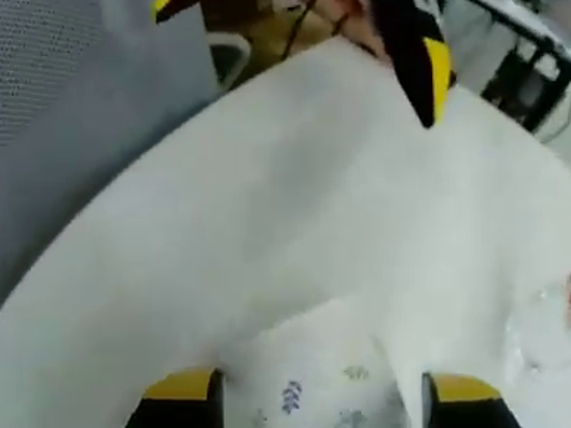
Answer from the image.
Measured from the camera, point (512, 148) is 306 millimetres away.
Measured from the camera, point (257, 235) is 187 millimetres away.
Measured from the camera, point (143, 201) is 189 millimetres away.
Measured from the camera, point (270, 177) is 214 millimetres away.
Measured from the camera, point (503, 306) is 181 millimetres away.
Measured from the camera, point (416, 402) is 139 millimetres away.
